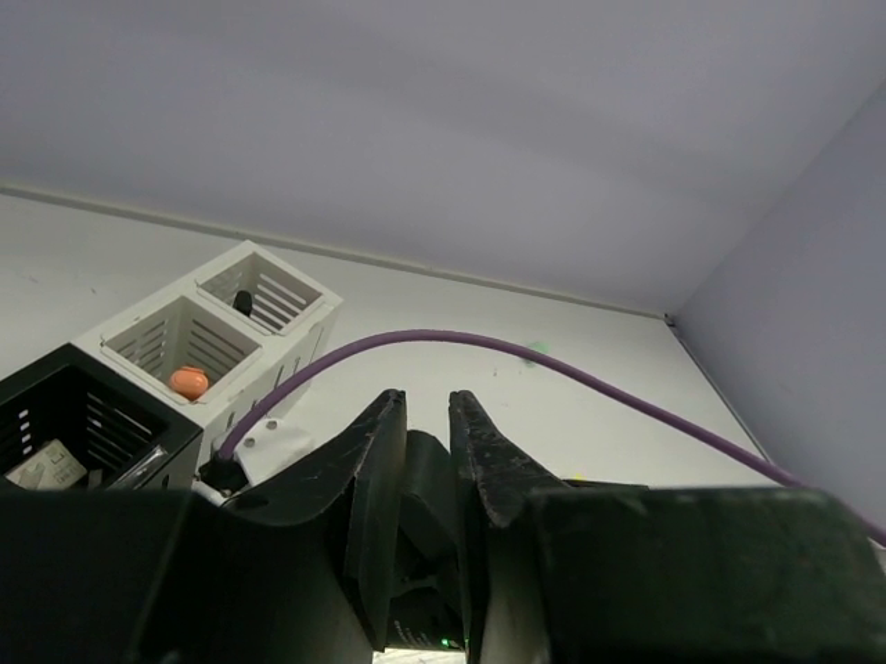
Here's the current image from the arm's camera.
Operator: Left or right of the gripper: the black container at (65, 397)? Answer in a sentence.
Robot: From the hand's current position, the black container at (65, 397) is to the left.
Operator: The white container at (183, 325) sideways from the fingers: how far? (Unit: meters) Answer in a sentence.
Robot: Relative to the jaws, the side-to-side position of the white container at (183, 325) is 0.202 meters left.
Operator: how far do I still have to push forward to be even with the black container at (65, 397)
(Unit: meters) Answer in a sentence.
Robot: In the gripper's forward direction, the gap from the tips to the black container at (65, 397) measures 0.104 meters.
